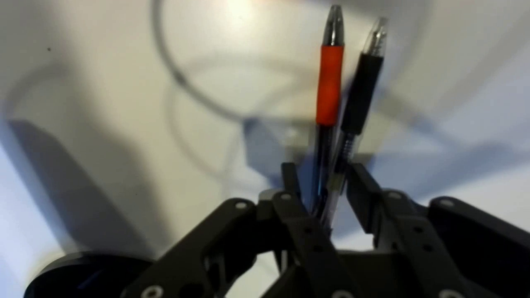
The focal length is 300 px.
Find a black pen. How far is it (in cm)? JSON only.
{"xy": [372, 55], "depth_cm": 14.2}
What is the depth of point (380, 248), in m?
0.117
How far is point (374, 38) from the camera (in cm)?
14.1
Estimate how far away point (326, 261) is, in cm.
8.2
